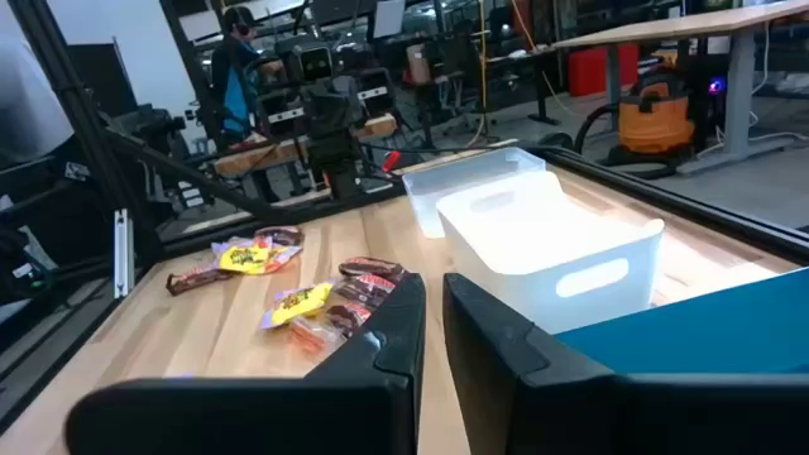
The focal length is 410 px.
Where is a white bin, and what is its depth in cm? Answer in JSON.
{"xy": [563, 260], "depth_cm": 28.6}
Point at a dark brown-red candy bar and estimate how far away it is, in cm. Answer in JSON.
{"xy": [285, 234], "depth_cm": 67.8}
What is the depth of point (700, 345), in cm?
25.1
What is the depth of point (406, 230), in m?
0.601
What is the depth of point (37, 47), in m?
0.608
